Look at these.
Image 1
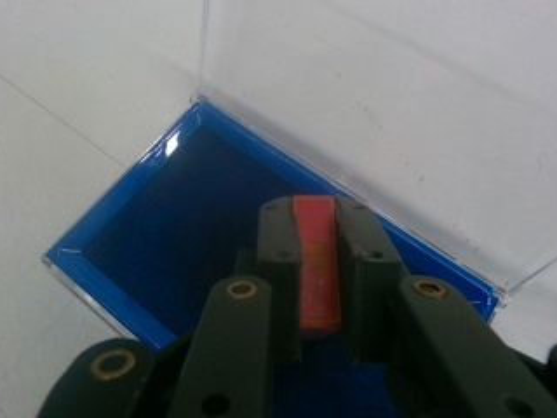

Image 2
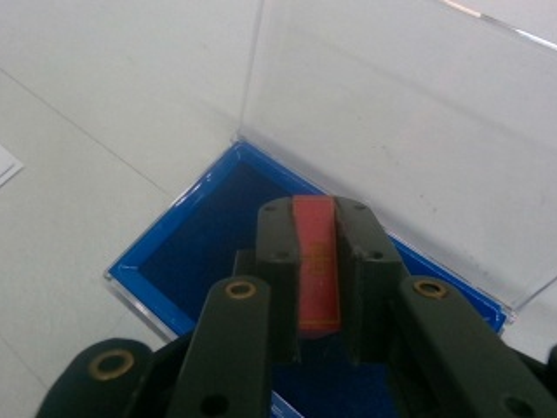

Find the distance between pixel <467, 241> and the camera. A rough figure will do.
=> 17 cm
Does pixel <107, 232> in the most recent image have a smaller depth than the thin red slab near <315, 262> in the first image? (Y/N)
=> N
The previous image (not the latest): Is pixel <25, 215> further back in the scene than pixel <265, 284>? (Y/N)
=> Y
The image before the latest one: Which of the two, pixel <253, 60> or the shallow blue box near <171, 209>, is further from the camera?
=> pixel <253, 60>
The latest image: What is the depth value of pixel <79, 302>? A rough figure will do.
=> 16 cm
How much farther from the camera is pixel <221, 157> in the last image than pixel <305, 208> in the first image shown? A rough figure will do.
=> 7 cm
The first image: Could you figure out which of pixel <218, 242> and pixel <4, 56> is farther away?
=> pixel <4, 56>
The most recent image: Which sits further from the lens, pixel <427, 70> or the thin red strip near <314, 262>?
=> pixel <427, 70>
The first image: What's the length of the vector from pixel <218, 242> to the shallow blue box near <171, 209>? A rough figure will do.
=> 2 cm
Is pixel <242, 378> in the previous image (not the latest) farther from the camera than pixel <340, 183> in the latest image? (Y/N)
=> N
